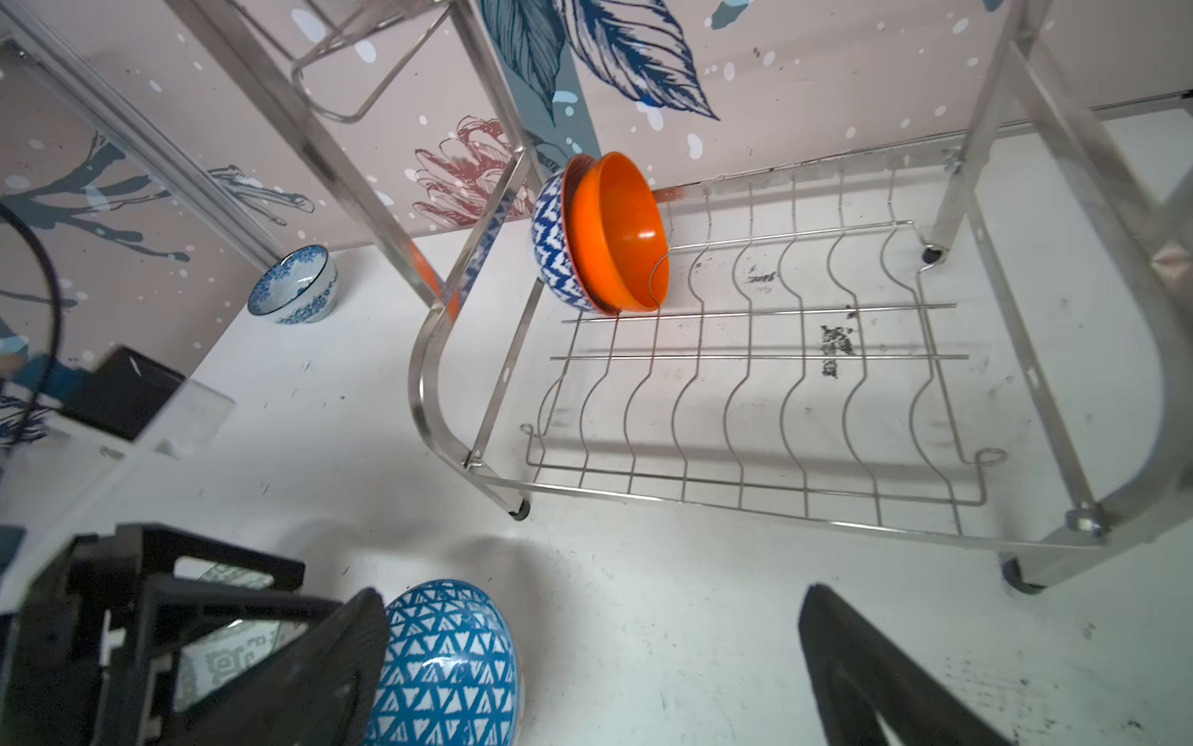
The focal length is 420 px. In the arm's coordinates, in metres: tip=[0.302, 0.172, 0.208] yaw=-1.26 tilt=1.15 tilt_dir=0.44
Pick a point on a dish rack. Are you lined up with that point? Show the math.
Dish rack: at (768, 400)
Spot straight below the gripper: (686, 671)
Gap right in the picture ≈ 0.085 m
Gap up in the picture ≈ 0.159 m
Picture right, in the arm's axes = (cos(yaw), sin(yaw)) = (cos(-1.26), sin(-1.26)) = (0.306, -0.952)
Picture up, in the arm's axes = (-sin(yaw), cos(yaw)) = (0.952, 0.306)
Move = gap right · picture right + gap up · picture up = 0.085 · (0.306, -0.952) + 0.159 · (0.952, 0.306) = (0.177, -0.032) m
Target = tip + move = (0.302, 0.172) + (0.177, -0.032) = (0.479, 0.140) m
Length of the move = √(0.177² + (-0.032)²) = 0.180 m
Lined up (within 0.02 m)? 0.180 ≥ 0.02, so no
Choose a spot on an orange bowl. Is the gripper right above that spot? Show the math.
Orange bowl: at (615, 203)
Spot straight below the gripper: (686, 671)
Gap right in the picture ≈ -0.006 m
Gap up in the picture ≈ 0.296 m
Picture right, in the arm's axes = (cos(yaw), sin(yaw)) = (cos(-1.26), sin(-1.26)) = (0.306, -0.952)
Picture up, in the arm's axes = (-sin(yaw), cos(yaw)) = (0.952, 0.306)
Move = gap right · picture right + gap up · picture up = -0.006 · (0.306, -0.952) + 0.296 · (0.952, 0.306) = (0.280, 0.096) m
Target = tip + move = (0.302, 0.172) + (0.280, 0.096) = (0.582, 0.268) m
Length of the move = √(0.280² + 0.096²) = 0.296 m
Lined up (within 0.02 m)? 0.296 ≥ 0.02, so no
